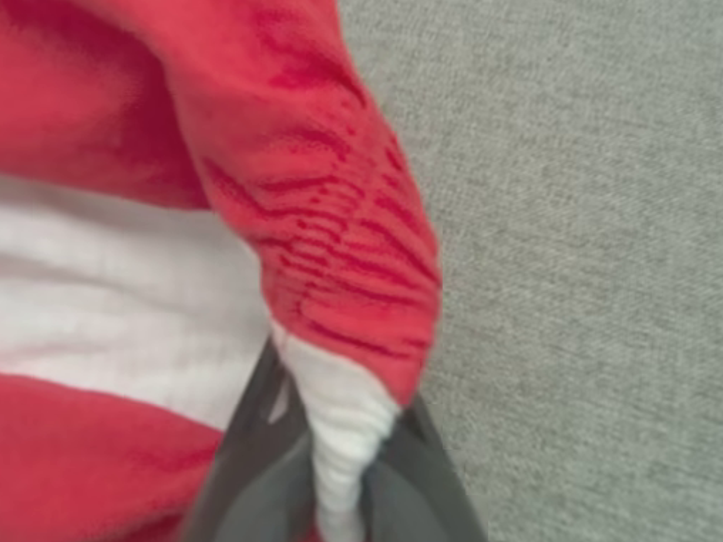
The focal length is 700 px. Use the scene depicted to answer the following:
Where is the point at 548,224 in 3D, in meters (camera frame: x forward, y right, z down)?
(0.136, 0.035, -0.009)

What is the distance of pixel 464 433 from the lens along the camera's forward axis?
0.113 metres

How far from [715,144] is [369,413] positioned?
0.111 m

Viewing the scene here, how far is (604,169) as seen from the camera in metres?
0.144

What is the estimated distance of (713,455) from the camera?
11.3 centimetres

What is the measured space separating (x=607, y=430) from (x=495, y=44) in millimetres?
92

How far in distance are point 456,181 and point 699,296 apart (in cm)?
4.8

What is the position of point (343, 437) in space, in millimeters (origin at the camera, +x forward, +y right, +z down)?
(76, -2, 18)

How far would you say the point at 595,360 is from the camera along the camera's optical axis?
0.121 meters

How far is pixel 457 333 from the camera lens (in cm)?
12.2

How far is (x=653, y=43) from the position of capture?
6.61 inches

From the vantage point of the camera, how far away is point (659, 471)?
11.1cm

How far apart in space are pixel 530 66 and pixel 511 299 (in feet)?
0.203

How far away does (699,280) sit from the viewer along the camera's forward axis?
131mm

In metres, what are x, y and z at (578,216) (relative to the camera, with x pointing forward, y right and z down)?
(0.137, 0.041, -0.010)

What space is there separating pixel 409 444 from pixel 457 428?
0.126ft

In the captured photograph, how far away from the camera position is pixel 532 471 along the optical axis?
11.0cm

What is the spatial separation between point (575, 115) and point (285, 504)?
113mm
